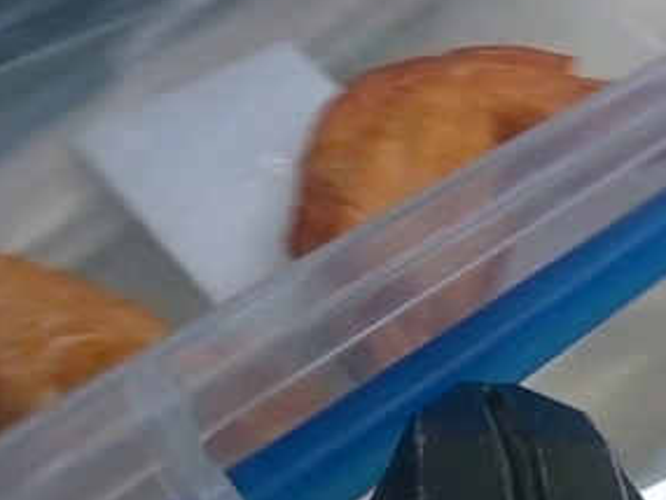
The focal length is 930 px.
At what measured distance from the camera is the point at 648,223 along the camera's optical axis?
0.125 m

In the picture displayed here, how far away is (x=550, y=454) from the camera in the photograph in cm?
7.2

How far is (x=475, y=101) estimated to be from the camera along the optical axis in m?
0.157

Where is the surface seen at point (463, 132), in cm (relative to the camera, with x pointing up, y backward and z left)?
(1.9, -15.3, -2.2)

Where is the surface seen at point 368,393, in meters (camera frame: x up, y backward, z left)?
(-0.016, -0.099, -0.004)

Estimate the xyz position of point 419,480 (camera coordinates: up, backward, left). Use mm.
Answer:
(-18, -69, -7)

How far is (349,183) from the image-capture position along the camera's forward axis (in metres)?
0.144

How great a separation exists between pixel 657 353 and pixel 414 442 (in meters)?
0.117

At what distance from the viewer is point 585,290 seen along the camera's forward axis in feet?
0.372

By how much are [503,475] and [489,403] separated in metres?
0.012

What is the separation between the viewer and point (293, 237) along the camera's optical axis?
0.473 ft

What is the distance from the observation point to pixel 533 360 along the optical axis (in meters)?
0.110

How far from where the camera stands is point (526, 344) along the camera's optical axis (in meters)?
0.108

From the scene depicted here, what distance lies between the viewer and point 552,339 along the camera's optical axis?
0.111m

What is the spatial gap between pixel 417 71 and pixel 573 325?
63 millimetres
